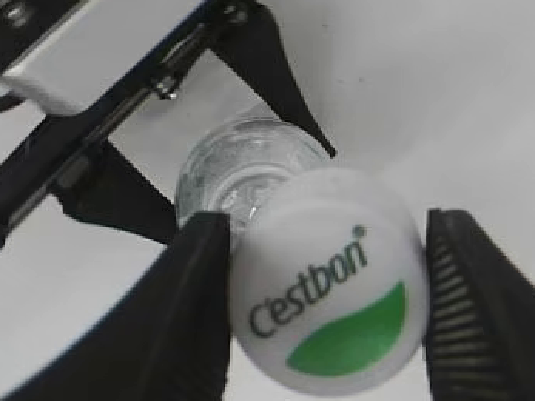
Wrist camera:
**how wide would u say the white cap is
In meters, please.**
0.028 m.

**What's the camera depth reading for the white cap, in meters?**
0.105 m.

